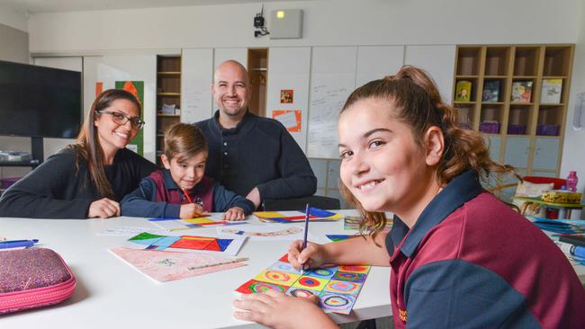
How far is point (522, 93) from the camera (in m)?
3.92
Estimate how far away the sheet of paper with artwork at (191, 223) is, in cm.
133.9
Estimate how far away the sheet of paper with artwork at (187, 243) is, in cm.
105.3
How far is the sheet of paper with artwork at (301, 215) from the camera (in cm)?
153.6
